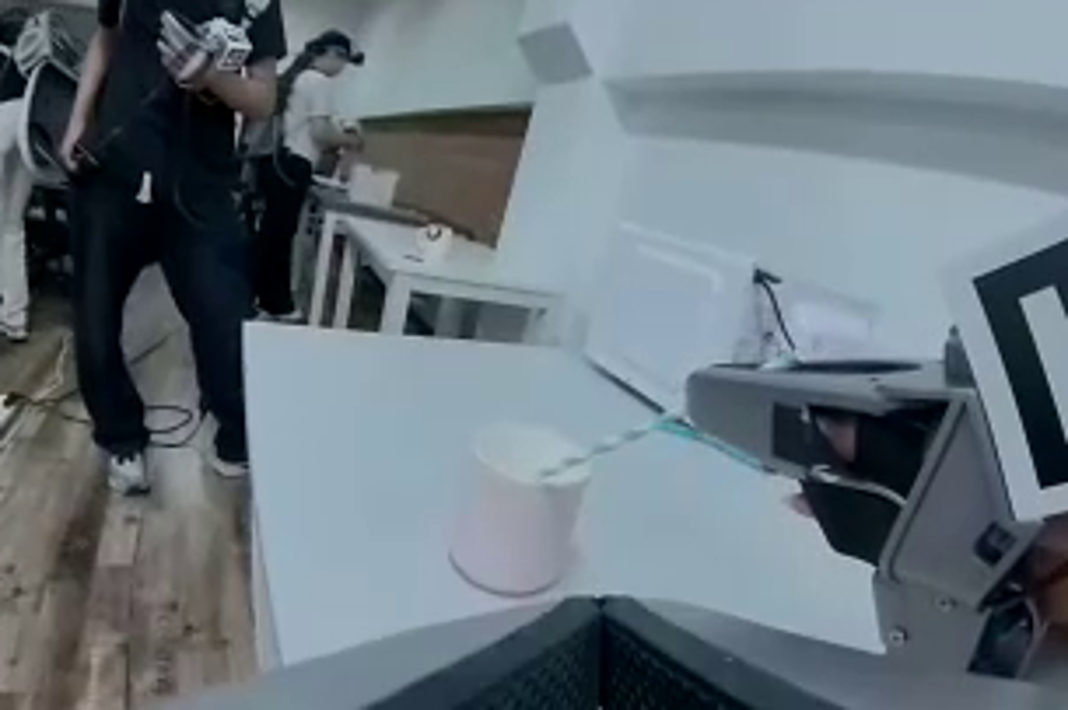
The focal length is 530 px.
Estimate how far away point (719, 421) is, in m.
0.198
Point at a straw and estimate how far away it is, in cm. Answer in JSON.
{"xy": [579, 459], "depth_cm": 35.0}
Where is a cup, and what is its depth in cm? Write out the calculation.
Position in the image: (519, 512)
Endpoints: (462, 497), (575, 522)
Apparent size = √((575 - 462)² + (522 - 497)²) = 116 px
Physical size ≈ 7.4 cm
Distance = focal length · physical size / apparent size = 530 · 7.4 / 116 = 33.8 cm
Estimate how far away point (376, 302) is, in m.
2.951
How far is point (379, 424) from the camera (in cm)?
50.2
